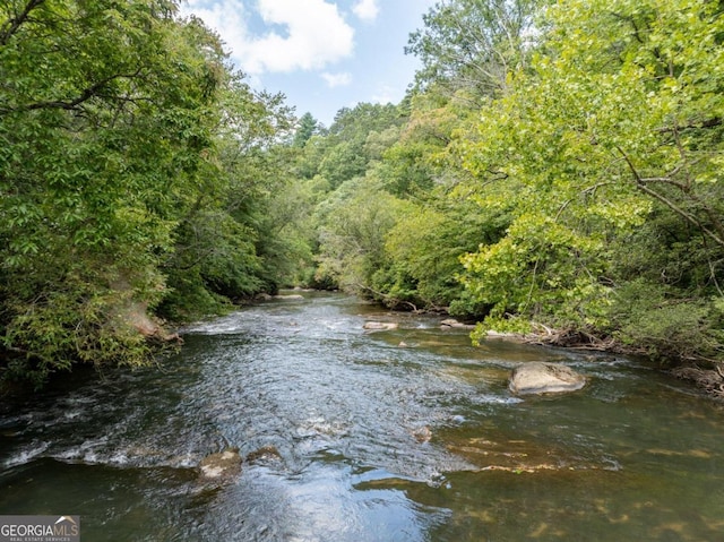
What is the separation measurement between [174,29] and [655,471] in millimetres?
10558

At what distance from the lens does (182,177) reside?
6375mm

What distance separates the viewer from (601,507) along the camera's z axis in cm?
438

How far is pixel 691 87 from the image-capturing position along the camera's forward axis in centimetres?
616

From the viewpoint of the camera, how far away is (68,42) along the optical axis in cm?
514

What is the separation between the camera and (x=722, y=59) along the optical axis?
576 centimetres

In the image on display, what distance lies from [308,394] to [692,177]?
8938mm

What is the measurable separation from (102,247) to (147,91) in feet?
8.60

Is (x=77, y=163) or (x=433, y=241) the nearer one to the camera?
(x=77, y=163)

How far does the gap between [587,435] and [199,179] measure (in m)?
7.87

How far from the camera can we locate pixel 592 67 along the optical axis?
980cm

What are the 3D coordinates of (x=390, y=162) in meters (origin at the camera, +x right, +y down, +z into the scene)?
(2.57, -9.69, 33.81)

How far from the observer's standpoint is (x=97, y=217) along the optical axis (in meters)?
4.79

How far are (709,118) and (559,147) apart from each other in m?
3.24

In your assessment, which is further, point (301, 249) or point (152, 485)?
point (301, 249)

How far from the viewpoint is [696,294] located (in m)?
8.90

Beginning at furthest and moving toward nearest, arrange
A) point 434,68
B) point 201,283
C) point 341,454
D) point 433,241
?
point 434,68
point 433,241
point 201,283
point 341,454

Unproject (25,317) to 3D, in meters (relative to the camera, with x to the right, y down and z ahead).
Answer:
(-4.86, 0.67, 5.47)

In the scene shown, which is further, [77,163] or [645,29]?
[645,29]

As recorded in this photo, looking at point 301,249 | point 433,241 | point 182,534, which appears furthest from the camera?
point 301,249

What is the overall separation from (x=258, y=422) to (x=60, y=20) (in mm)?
6721

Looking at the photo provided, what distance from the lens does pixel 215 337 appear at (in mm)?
14328

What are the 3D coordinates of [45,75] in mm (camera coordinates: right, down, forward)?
(-3785, -2343, 4535)
